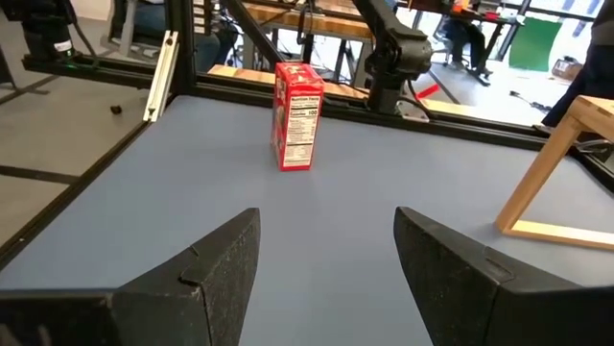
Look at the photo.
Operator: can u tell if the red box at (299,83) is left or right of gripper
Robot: Left.
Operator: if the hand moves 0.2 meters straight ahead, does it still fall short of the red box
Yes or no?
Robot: Yes.
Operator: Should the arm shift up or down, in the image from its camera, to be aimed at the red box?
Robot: Up.
